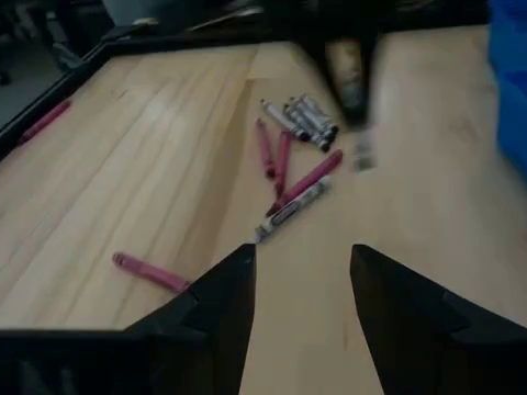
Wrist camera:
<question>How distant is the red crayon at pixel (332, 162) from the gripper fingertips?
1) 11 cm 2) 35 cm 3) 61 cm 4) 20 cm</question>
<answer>4</answer>
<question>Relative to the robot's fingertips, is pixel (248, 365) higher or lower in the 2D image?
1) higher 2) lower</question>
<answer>2</answer>
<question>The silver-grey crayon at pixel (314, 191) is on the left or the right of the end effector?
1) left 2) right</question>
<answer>2</answer>
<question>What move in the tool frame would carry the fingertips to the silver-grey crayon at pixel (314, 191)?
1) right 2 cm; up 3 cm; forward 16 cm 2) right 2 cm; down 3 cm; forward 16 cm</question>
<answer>2</answer>
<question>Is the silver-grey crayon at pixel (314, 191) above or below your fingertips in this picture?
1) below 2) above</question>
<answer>2</answer>
